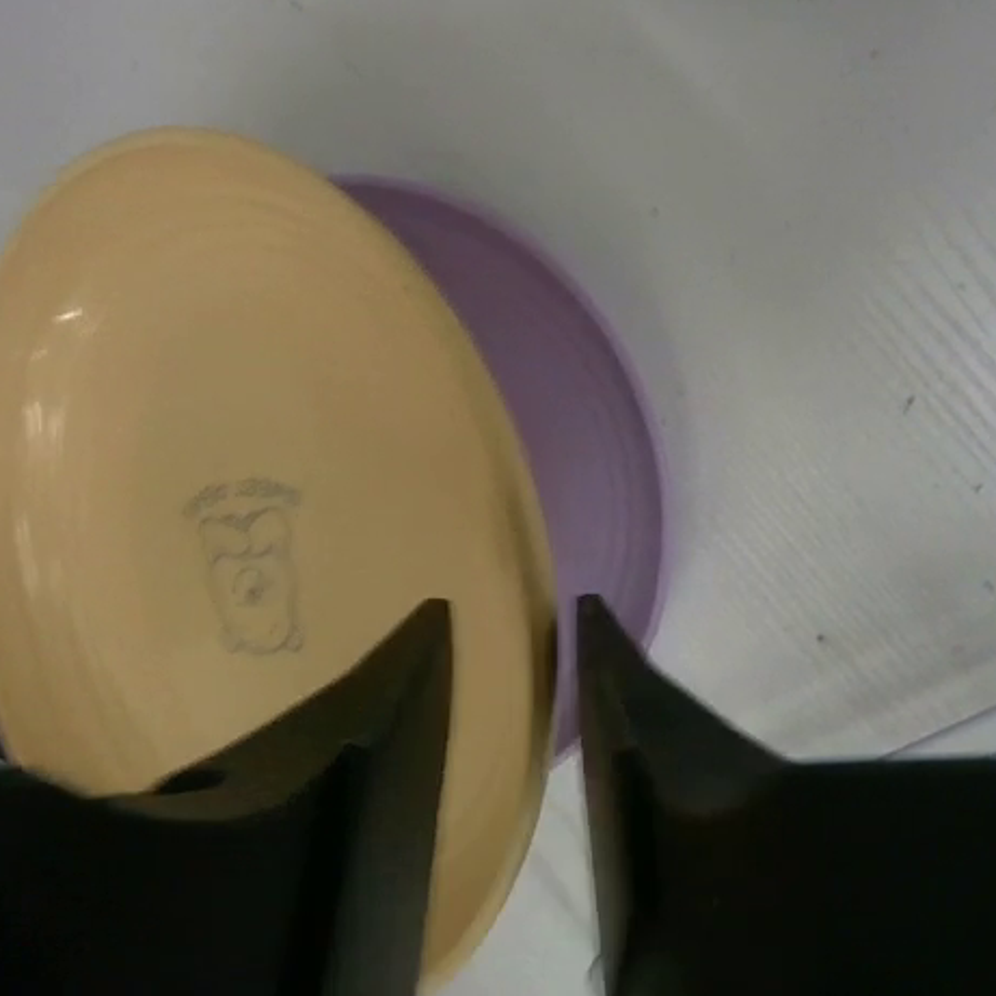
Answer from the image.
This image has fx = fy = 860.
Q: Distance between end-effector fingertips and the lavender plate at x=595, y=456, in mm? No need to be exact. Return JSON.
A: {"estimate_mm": 108}
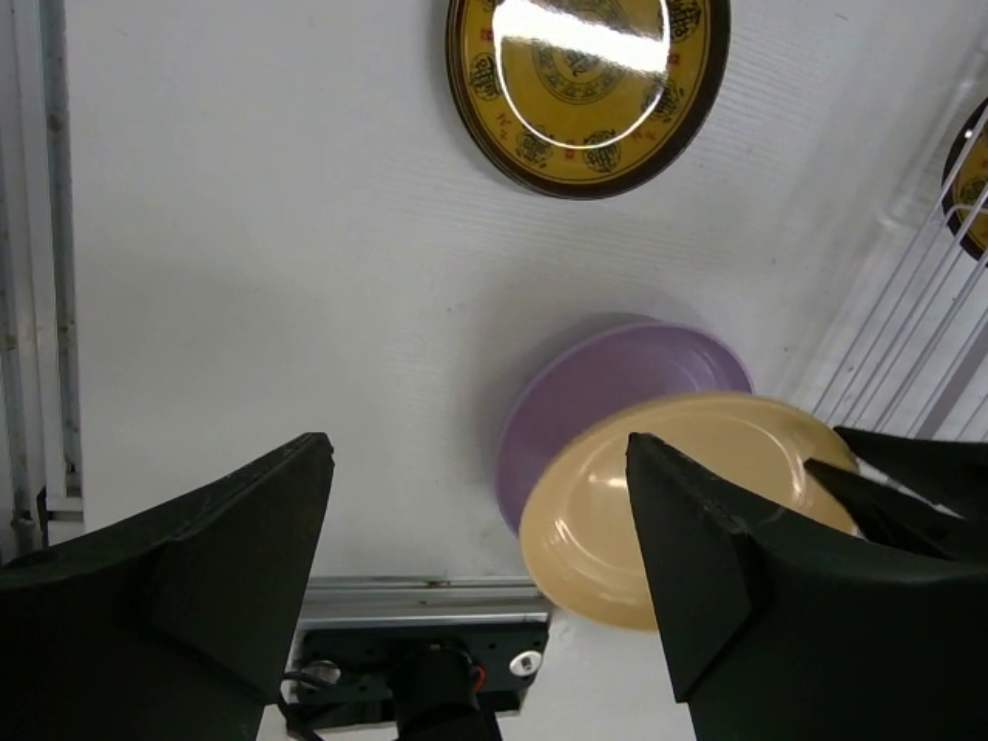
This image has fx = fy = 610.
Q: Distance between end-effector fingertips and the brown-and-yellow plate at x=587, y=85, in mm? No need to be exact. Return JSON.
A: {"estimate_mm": 252}
